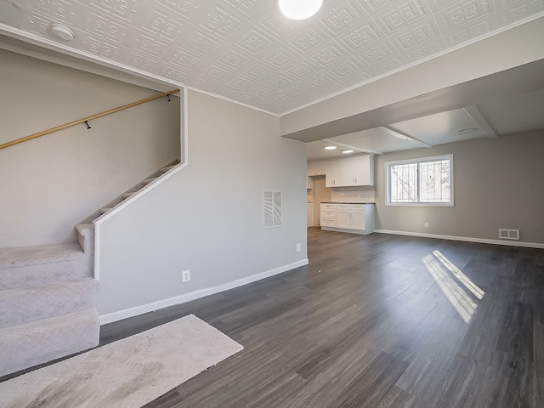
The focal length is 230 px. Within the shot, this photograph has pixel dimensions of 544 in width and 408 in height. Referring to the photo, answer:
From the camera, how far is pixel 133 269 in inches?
91.0

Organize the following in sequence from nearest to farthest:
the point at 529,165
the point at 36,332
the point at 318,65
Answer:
the point at 36,332
the point at 318,65
the point at 529,165

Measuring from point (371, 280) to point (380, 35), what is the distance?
284cm

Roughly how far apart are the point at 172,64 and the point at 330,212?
658 centimetres

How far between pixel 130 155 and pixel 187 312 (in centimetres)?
217

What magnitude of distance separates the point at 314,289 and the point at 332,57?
8.45ft

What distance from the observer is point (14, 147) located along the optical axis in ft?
7.84

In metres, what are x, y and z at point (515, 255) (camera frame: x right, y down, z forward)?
(4.55, 0.96, 4.34)

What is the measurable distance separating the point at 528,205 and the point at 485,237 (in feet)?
3.36

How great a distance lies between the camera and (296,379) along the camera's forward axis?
4.89 ft

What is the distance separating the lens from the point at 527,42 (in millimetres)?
1715

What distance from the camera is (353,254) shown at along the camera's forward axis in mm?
4699

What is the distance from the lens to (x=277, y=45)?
197 centimetres

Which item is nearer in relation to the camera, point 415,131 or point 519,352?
point 519,352

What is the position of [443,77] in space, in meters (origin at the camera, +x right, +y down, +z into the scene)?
(1.54, -1.13, 2.08)

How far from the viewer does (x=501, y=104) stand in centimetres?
349

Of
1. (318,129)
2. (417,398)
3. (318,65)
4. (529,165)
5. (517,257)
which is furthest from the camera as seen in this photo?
(529,165)

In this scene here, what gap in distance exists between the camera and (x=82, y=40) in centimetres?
188

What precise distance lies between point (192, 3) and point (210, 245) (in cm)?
226

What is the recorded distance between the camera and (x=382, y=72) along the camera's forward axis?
240 cm

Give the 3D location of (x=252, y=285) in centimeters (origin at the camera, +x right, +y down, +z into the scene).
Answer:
(-27, 109, 313)

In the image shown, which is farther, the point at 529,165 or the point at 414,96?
the point at 529,165

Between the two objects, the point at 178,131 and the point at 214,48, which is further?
the point at 178,131
